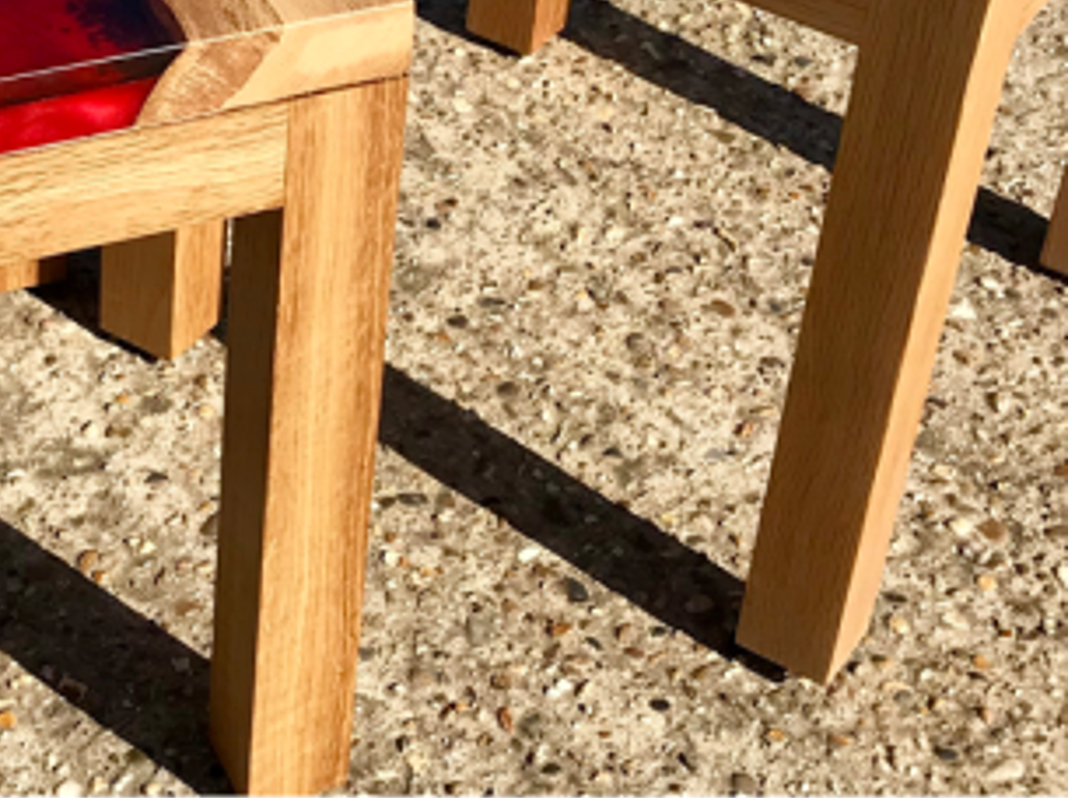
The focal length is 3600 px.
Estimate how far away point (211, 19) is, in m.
1.444
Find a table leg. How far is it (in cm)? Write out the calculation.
Location: (306, 446)
Edges: (271, 796), (341, 96)
Size in pixels = sqrt((341 - 271)^2 + (796 - 96)^2) = 703 px
Physical size ≈ 30.7 cm
Distance from the camera = focal length * physical size / size in pixels = 3600 * 30.7 / 703 = 157.2 cm
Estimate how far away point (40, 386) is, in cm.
197.2
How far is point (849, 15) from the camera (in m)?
1.594
